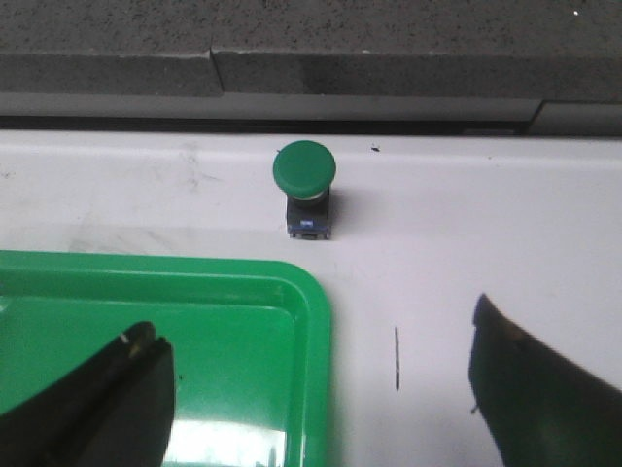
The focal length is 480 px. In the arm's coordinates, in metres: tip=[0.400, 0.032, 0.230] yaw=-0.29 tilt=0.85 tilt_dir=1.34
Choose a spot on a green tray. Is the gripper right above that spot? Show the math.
Green tray: at (245, 325)
Spot straight below the gripper: (344, 430)
Error right in the image: about -0.063 m
Error up in the image: about 0.066 m
Image right, in the arm's axes = (cos(yaw), sin(yaw)) = (cos(-0.29), sin(-0.29)) = (0.958, -0.286)
Image up, in the arm's axes = (-sin(yaw), cos(yaw)) = (0.286, 0.958)
Move = error right * image right + error up * image up = -0.063 * (0.958, -0.286) + 0.066 * (0.286, 0.958) = (-0.041, 0.081) m
Goal = tip + move = (0.400, 0.032) + (-0.041, 0.081) = (0.359, 0.113) m
Length of the move = sqrt((-0.041)^2 + 0.081^2) = 0.091 m
Lined up (within 0.02 m)? 0.091 >= 0.02, so no
